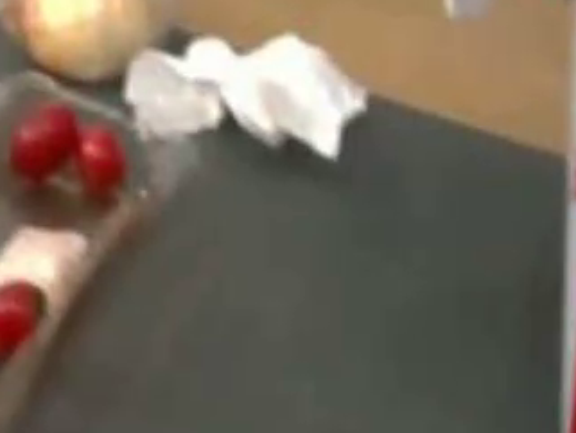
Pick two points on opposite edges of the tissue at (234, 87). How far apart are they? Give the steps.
Actual size ≈ 13.5 cm
Endpoints: (127, 73), (364, 104)
Size in the image = sqrt((364 - 127)^2 + (104 - 73)^2) = 239 px
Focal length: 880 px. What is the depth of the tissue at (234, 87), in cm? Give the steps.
Depth = focal length * actual size / size in the image = 880 * 13.5 / 239 = 49.7 cm
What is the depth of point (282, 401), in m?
0.33
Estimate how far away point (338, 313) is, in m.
0.37
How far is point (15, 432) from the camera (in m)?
0.30
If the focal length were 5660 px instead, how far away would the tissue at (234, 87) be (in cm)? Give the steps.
Depth = focal length * actual size / size in the image = 5660 * 13.5 / 239 = 319.7 cm
